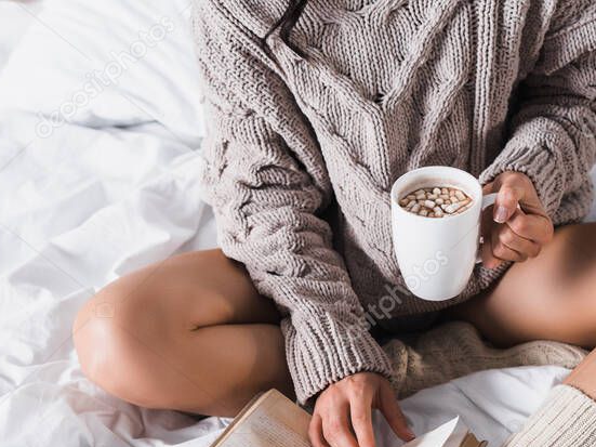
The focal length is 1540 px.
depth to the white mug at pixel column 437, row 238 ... 1.4 m.
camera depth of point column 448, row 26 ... 1.5 m.
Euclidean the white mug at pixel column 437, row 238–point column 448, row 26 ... 0.3 m.
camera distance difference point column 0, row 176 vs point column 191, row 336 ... 0.4 m.
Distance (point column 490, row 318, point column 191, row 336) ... 0.3 m.
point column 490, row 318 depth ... 1.7 m.
